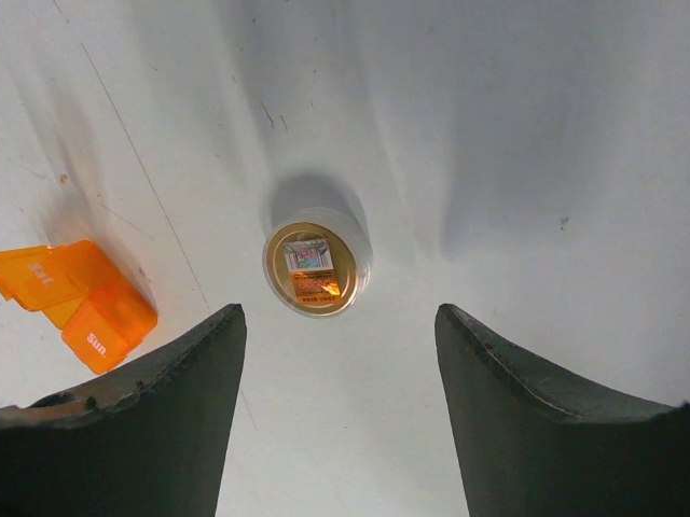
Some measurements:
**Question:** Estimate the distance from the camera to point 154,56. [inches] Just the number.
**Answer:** 6.9

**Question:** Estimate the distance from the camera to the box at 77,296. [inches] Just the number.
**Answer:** 7.8

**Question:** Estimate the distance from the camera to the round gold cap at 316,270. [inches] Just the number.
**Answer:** 6.5

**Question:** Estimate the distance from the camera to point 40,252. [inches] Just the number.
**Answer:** 7.6

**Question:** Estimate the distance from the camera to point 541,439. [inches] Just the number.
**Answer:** 2.8

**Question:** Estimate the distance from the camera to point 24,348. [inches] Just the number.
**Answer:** 11.3

